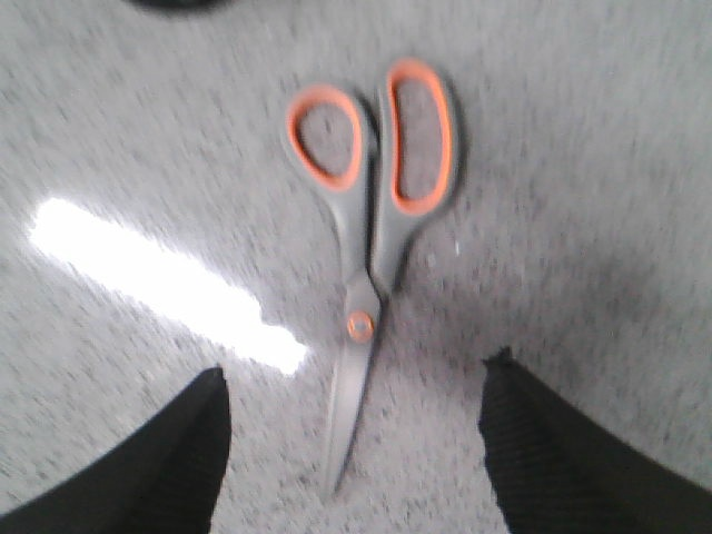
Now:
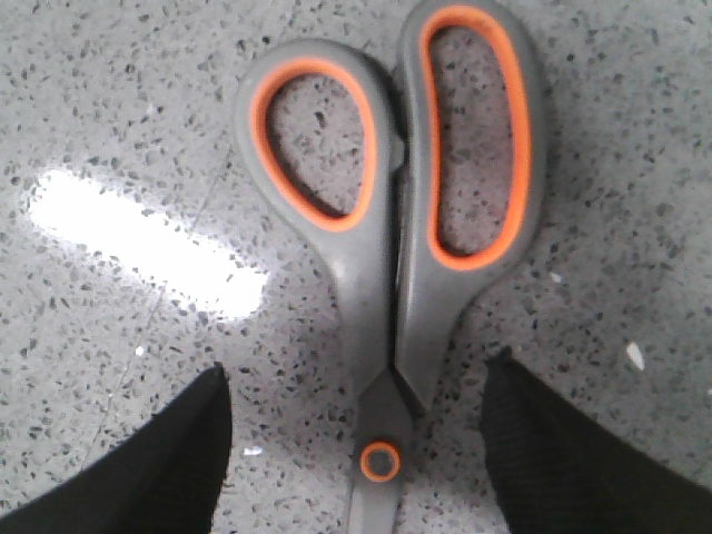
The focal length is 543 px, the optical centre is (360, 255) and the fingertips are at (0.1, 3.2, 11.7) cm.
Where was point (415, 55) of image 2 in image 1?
[385, 89]
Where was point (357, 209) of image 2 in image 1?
[348, 175]
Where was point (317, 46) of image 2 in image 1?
[328, 86]
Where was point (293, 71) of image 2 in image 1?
[313, 100]
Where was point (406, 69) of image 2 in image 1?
[379, 98]
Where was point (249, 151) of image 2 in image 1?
[286, 142]
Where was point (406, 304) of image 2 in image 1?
[377, 234]
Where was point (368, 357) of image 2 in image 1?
[354, 263]
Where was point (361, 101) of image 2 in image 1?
[352, 116]
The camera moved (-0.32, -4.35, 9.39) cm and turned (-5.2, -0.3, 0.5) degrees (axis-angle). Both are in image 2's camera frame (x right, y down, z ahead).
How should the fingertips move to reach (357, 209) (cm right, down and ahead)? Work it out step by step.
Match in image 1: (348, 175)
Lens distortion: small
Corrected for the turn = (348, 175) rotated by (5.2, 0.3, -0.5) degrees = (350, 124)
Disparity in y = 124 − 209 = -85 px
Pixels from centre = 124 − 255 = -131 px
Depth = (focal length × move down − pixels from centre × move ahead) / disparity = (543 × (-4.35) − (-131) × 9.39) / (-85) = (-2362.05 − (-1230.09)) / (-85) = -1131.96 / (-85) = 13.3 cm
Right of the camera = (x − centre x) × depth / focal length = (357 − 360) × 13.3 / 543 = -0.1 cm
Down from the camera = (y − centre y) × depth / focal length = (209 − 255) × 13.3 / 543 = -1.1 cm
From the fingertips = (right, down, depth) − fingertips = (-0.1, -1.1, 13.3) − (0.1, 3.2, 11.7) = (-0.2, -4.3, 1.6) cm
Between the fingers? no
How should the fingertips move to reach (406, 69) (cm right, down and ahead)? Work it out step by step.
Match in image 1: (379, 98)
Lens distortion: small
Corrected for the turn = (379, 98) rotated by (5.2, 0.3, -0.5) degrees = (381, 43)
Disparity in y = 43 − 69 = -26 px
Pixels from centre = 43 − 255 = -212 px
Depth = (focal length × move down − pixels from centre × move ahead) / disparity = (543 × (-4.35) − (-212) × 9.39) / (-26) = (-2362.05 − (-1990.68)) / (-26) = -371.37 / (-26) = 14.3 cm
Right of the camera = (x − centre x) × depth / focal length = (406 − 360) × 14.3 / 543 = 1.2 cm
Down from the camera = (y − centre y) × depth / focal length = (69 − 255) × 14.3 / 543 = -4.9 cm
From the fingertips = (right, down, depth) − fingertips = (1.2, -4.9, 14.3) − (0.1, 3.2, 11.7) = (1.1, -8.1, 2.6) cm
Between the fingers? no
